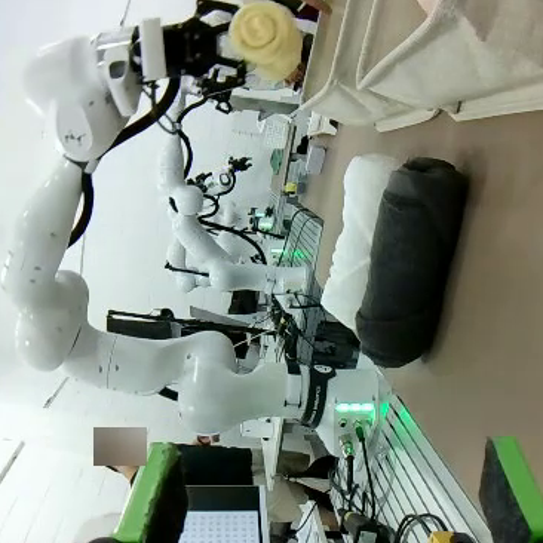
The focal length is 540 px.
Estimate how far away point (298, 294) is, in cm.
212.3
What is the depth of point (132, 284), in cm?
430.3
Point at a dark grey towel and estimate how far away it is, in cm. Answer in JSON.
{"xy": [425, 195], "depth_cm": 48.6}
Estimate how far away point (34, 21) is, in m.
3.45
